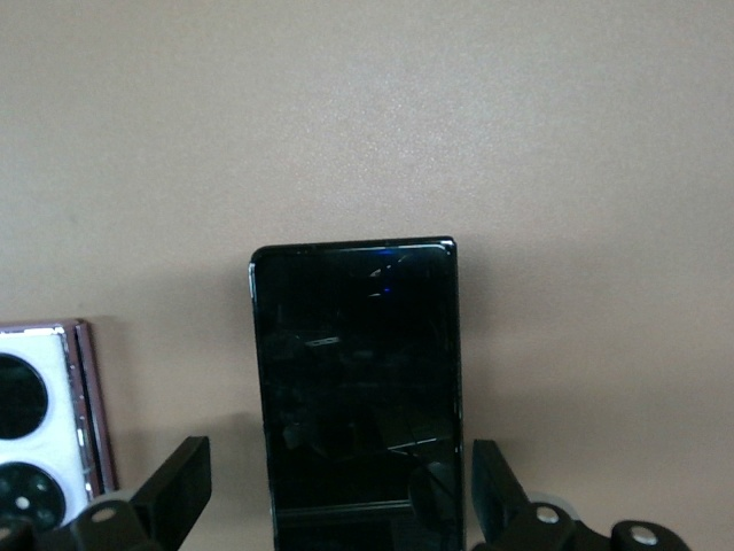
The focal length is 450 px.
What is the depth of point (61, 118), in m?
0.157
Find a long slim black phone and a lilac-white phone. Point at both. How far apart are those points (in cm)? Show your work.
Long slim black phone: at (357, 343), depth ≈ 15.2 cm
Lilac-white phone: at (40, 413), depth ≈ 15.6 cm
Gap in the image plane ≈ 11.5 cm
Depth gap = 15.6 − 15.2 = 0.4 cm
Straight-line distance = √(gap in the image plane² + depth gap²) = √(11.5² + 0.4²) = 11.5 cm
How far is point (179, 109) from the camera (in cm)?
15.5
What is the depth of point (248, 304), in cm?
16.4
